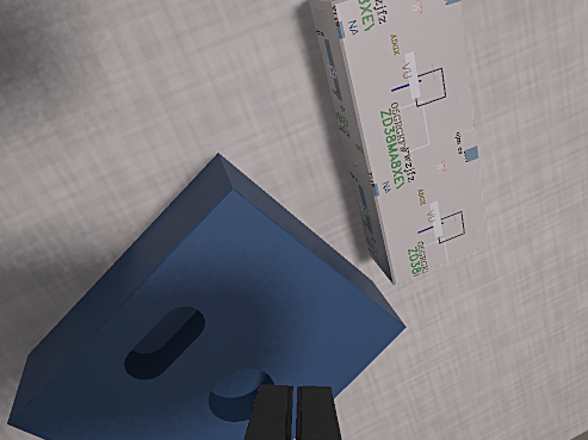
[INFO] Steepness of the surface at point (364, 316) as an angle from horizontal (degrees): 0
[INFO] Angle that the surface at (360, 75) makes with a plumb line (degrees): 90
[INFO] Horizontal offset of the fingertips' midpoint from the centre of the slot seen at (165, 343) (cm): 3.4
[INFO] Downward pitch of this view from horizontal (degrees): 61
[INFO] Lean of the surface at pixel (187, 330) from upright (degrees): 1
